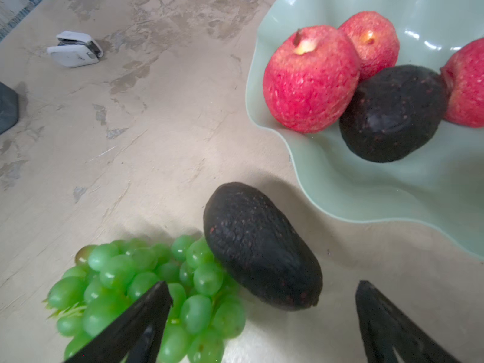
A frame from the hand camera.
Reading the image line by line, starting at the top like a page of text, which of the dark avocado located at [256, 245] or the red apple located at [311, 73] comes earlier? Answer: the red apple
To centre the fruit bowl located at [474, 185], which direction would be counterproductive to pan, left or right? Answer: left
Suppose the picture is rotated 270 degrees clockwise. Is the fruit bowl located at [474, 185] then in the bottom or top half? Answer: top
